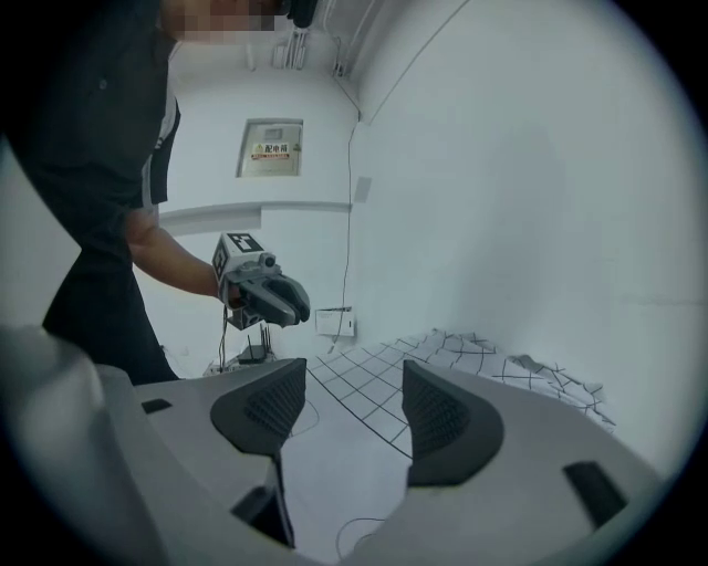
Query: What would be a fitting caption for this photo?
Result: A person in dark clothing works with a hand-held gripper in a white room, seen from between another gripper's jaws.
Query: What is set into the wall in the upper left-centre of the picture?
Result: It is a panel door with a yellow warning triangle and Chinese writing on its label.
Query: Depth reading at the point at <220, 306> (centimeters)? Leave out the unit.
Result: 107.5
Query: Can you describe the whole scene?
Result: A fisheye view looks out between two dark, textured gripper jaws into a room with plain white walls. On the left, a person in dark clothes with a blurred-out face holds a gripper device that has black-and-white square markers on it. A white cloth with a dark grid pattern lies beyond the jaws, and cables run along the wall.
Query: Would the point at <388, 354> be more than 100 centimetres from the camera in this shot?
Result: No.
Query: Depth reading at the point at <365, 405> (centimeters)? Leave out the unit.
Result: 29.2
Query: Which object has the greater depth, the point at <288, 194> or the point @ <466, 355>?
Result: point at <288, 194>
